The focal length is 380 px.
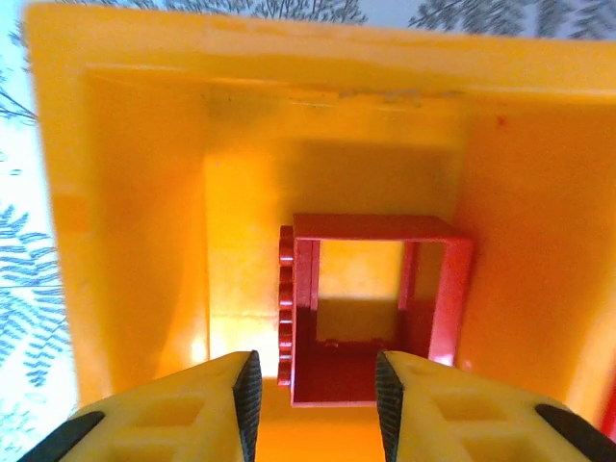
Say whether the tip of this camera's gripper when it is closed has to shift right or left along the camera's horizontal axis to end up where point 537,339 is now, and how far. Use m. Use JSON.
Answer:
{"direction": "right", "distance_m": 0.054}

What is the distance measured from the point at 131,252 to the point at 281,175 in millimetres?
70

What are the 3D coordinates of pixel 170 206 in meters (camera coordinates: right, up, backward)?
(-0.040, 0.007, -0.107)

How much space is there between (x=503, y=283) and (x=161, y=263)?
3.82 inches

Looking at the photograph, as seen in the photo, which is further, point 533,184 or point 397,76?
point 533,184

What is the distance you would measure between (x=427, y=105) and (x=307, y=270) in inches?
3.01

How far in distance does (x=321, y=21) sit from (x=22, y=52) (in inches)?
4.15

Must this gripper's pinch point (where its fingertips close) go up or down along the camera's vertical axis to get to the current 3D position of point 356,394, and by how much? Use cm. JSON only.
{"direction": "down", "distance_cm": 2.6}

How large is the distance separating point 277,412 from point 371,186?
11.3cm

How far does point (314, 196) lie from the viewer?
14.6 centimetres

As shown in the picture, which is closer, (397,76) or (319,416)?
(397,76)

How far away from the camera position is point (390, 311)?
16.0cm

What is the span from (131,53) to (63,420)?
7.30 inches

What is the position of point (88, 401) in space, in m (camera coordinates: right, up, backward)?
(-0.049, -0.037, -0.081)

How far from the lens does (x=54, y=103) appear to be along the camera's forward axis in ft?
0.202

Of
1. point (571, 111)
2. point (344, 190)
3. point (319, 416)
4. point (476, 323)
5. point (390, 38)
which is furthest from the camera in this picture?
point (319, 416)

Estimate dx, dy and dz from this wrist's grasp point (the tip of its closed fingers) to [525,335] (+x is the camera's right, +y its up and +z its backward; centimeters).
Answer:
(5.4, 0.7, -0.3)

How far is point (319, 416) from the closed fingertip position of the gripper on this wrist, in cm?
9.8

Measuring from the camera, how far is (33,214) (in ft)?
0.480

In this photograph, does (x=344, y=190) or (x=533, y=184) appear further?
(x=344, y=190)

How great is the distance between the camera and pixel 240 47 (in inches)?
2.39

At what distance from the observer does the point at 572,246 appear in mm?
82

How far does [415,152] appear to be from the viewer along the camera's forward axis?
5.57 inches

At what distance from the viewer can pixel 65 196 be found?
67mm

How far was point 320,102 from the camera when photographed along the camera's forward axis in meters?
0.134

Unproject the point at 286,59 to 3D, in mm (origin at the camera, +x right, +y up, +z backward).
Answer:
(-4, 28, -62)

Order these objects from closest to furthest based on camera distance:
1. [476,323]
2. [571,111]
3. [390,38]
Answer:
[390,38] → [571,111] → [476,323]
